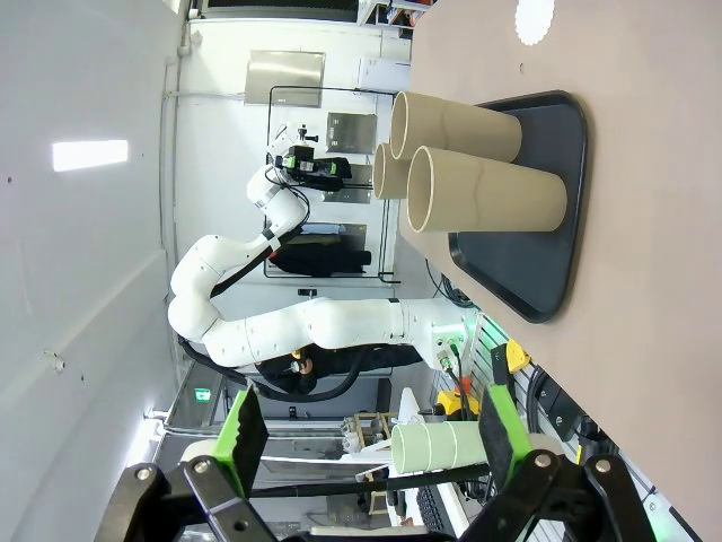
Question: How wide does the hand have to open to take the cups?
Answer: 7.3cm

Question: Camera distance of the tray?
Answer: 41.7cm

